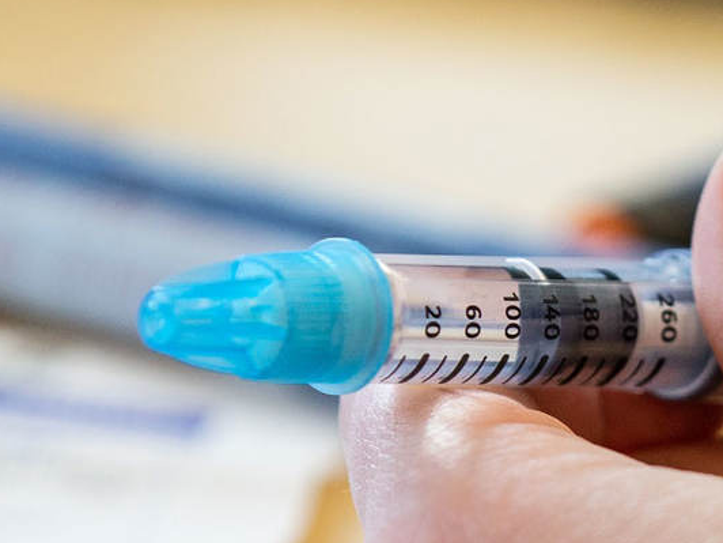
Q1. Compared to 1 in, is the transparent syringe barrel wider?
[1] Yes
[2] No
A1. 2

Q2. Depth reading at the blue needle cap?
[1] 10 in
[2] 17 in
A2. 1

